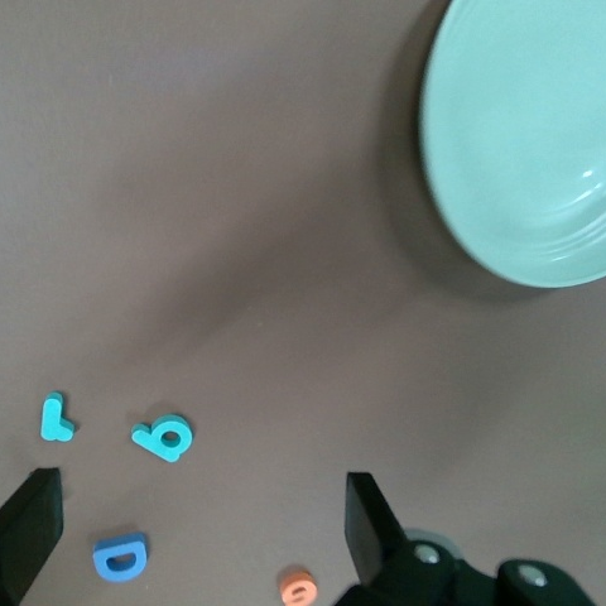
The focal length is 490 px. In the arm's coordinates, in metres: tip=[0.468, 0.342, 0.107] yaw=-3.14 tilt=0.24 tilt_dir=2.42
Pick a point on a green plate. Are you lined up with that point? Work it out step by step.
Green plate: at (530, 112)
Spot straight below the gripper: (180, 354)
Error right in the image ≈ 0.199 m
Error up in the image ≈ 0.130 m
Image right, in the arm's axes = (cos(yaw), sin(yaw)) = (cos(-3.14), sin(-3.14)) = (-1.000, -0.002)
Image up, in the arm's axes = (-sin(yaw), cos(yaw)) = (0.002, -1.000)
Move = error right × image right + error up × image up = 0.199 × (-1.000, -0.002) + 0.130 × (0.002, -1.000) = (-0.199, -0.130) m
Target = tip + move = (0.468, 0.342) + (-0.199, -0.130) = (0.269, 0.212) m
Distance to move = √((-0.199)² + (-0.130)²) = 0.238 m
Lined up (within 0.02 m)? 0.238 ≥ 0.02, so no
